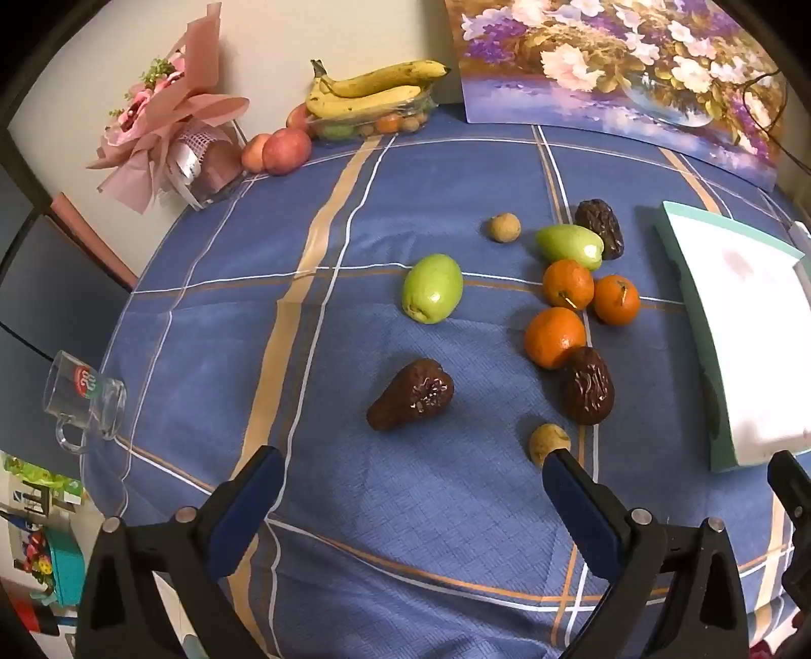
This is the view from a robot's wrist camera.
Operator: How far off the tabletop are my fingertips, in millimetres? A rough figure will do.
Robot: The tips are 54 mm up.
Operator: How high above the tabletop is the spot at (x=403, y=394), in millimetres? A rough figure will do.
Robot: Its height is 23 mm.
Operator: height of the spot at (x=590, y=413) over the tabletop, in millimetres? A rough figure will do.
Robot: It's 19 mm up.
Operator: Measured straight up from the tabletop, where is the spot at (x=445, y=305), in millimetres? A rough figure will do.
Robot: Its height is 19 mm.
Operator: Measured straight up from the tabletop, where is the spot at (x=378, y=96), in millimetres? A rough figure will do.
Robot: It's 60 mm up.
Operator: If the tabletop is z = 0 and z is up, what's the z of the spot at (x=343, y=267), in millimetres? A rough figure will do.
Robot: Its height is 0 mm.
